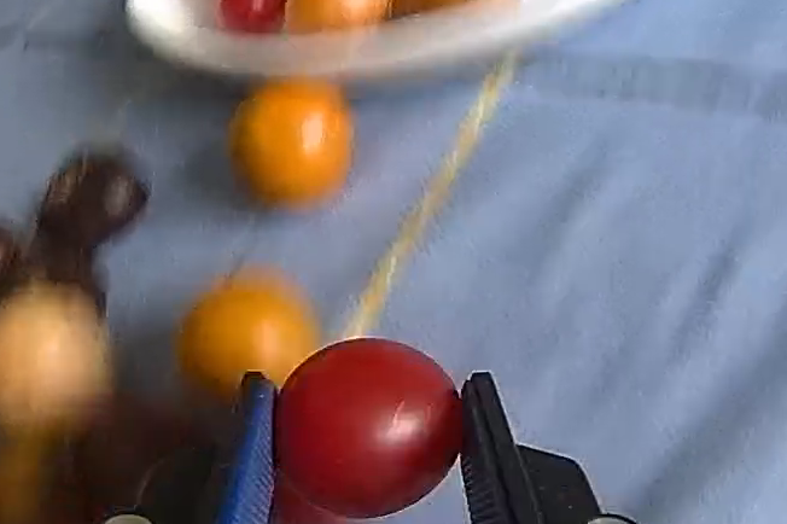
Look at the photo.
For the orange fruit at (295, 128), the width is 3.6 centimetres.
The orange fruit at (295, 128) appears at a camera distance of 21.2 centimetres.
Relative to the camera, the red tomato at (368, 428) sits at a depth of 11.0 centimetres.
